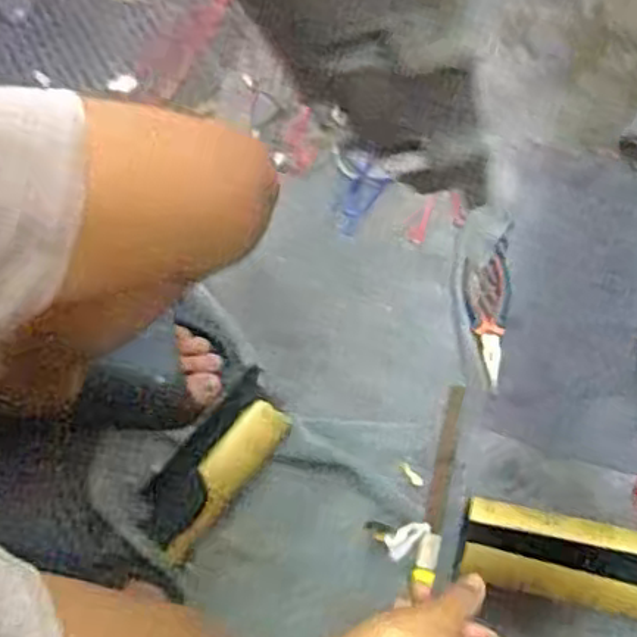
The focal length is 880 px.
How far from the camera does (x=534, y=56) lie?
3.471 ft

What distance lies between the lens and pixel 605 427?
94.9 centimetres

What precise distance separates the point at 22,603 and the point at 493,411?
60.4cm

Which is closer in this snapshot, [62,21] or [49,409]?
[49,409]

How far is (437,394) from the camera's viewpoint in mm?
955

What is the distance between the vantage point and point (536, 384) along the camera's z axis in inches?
38.39

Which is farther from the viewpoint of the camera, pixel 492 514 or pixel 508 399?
pixel 508 399

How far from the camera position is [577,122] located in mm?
1035

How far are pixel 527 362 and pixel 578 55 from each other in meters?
0.389

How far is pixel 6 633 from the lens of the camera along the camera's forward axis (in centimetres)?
46.3

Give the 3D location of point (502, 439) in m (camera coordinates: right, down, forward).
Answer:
(0.204, 0.134, 0.958)

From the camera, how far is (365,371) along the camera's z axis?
96.5 centimetres

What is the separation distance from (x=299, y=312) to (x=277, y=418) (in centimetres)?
13.1

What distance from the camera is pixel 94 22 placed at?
1.138m

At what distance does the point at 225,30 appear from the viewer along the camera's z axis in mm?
1114

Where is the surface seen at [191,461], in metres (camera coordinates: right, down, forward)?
(-0.134, 0.152, 0.944)

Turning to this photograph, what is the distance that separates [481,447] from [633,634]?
249 mm

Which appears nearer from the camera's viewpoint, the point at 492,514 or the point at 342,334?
the point at 492,514

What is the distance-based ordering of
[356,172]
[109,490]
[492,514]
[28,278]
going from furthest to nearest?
[356,172] → [109,490] → [492,514] → [28,278]

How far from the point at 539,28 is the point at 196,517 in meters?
0.705

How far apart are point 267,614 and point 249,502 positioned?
11.6cm

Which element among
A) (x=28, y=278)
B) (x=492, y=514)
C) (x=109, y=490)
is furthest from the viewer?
(x=109, y=490)

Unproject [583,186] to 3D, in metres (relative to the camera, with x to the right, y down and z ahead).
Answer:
(0.310, -0.155, 1.007)
